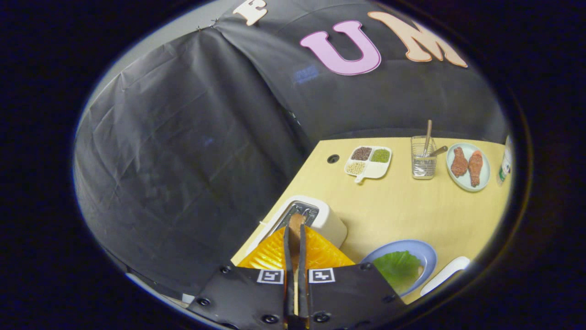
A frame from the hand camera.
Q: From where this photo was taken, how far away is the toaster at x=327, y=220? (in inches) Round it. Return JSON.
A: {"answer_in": 10}
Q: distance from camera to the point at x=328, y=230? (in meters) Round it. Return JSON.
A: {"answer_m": 0.26}
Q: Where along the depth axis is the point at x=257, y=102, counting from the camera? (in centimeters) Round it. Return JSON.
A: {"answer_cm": 70}
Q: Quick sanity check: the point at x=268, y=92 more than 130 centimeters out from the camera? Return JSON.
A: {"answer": false}
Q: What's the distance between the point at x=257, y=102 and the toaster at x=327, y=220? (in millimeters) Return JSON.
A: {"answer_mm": 734}
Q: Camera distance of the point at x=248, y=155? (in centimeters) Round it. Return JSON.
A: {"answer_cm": 72}
